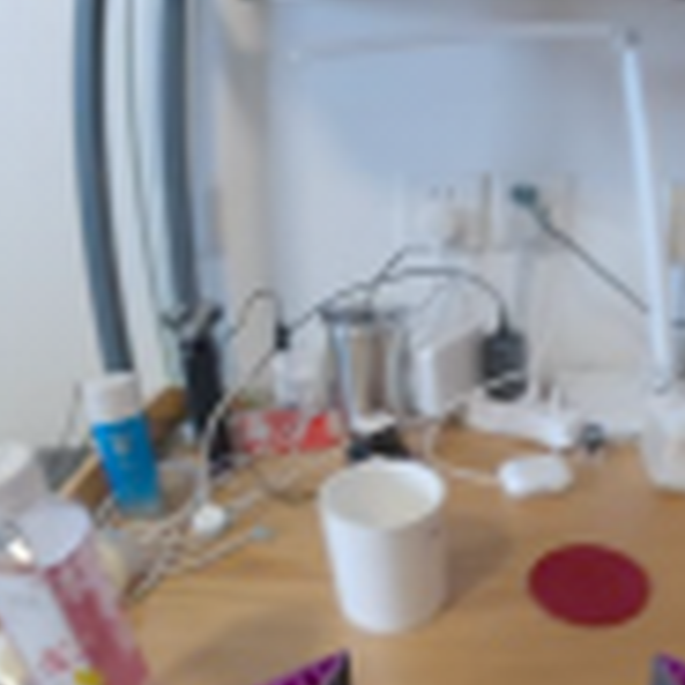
Estimate the camera's range to the point at (502, 11). Report lengths in m. It's about 0.665 meters away.
What distance separates the point at (554, 286) from the point at (167, 450), in m? roughly 0.494 meters
Say the depth of the point at (621, 145). Report lengths in m. Somewhere near 0.684 meters.
